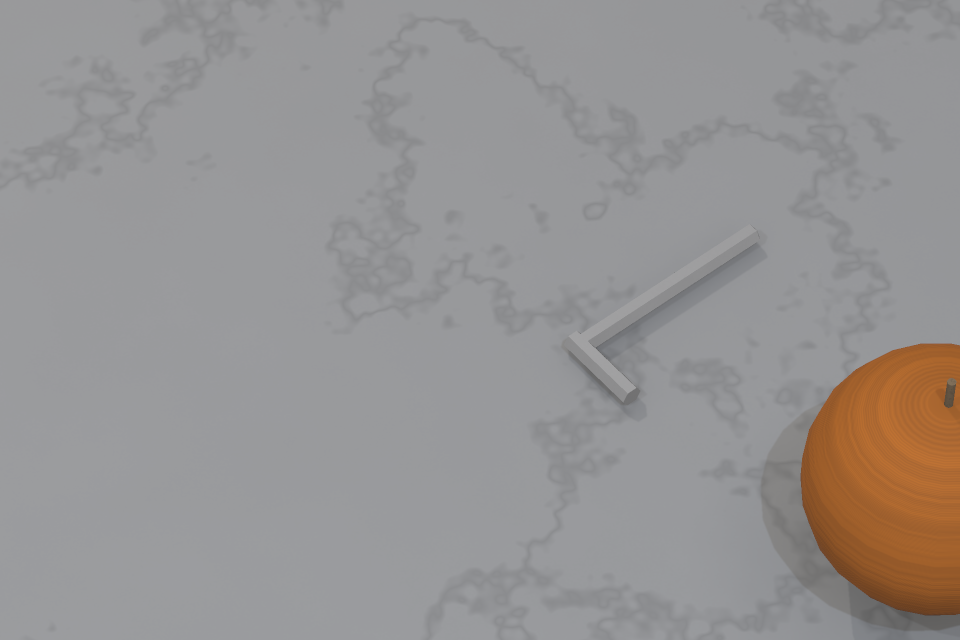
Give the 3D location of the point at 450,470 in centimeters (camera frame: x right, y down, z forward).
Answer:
(-0.9, 4.4, 116.5)

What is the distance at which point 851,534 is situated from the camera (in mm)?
1095

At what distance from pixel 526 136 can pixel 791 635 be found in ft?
0.66

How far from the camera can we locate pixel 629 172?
1.23 metres

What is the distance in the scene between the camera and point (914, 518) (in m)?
1.08

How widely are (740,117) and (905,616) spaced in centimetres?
19.1

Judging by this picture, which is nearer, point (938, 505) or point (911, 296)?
point (938, 505)

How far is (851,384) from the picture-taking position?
3.639 ft

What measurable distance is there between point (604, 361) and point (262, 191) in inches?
4.97

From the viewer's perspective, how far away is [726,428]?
1.17 m

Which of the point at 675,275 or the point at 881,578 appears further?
the point at 675,275

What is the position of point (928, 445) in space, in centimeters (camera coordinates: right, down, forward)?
(12.2, 3.4, 108.4)

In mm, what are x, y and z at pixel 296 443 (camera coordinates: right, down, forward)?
(-54, 36, 1171)

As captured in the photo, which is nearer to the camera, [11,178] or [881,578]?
[881,578]

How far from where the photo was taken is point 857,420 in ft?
3.60

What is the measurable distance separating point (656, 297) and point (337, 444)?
108 millimetres

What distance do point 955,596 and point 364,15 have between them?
0.985 feet

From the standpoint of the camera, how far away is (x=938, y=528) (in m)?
1.08

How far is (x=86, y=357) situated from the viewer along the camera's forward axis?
119.1cm

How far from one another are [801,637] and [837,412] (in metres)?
0.07

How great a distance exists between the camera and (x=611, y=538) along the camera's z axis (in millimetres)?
1150
